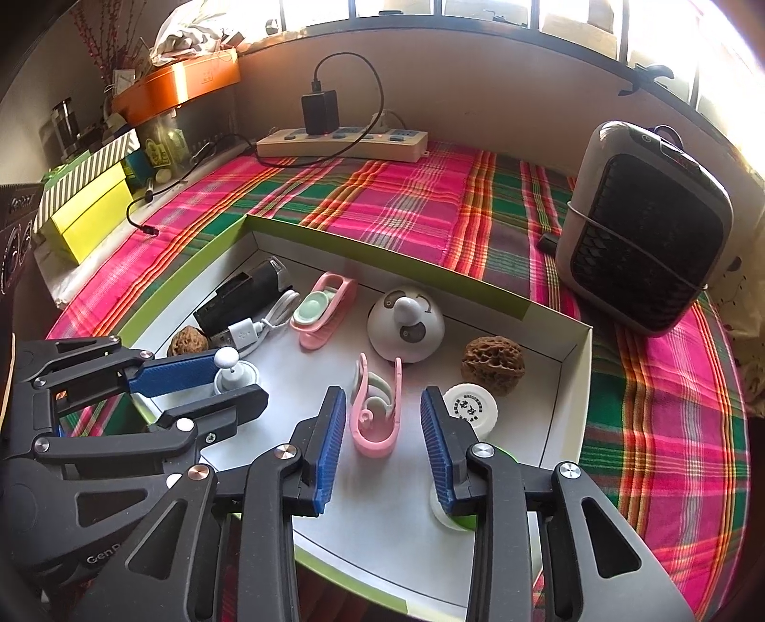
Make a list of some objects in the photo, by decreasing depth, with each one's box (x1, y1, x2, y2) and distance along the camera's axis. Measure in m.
black power adapter: [302, 79, 339, 135]; 0.331 m
white power strip: [257, 127, 428, 163]; 0.318 m
pink plastic clip: [290, 272, 357, 350]; 0.164 m
white usb cable: [228, 289, 300, 358]; 0.154 m
white round toy: [367, 286, 445, 363]; 0.145 m
brown walnut: [461, 336, 525, 397]; 0.127 m
pink plastic clip: [349, 353, 402, 458]; 0.125 m
white round bottle cap: [443, 383, 498, 441]; 0.120 m

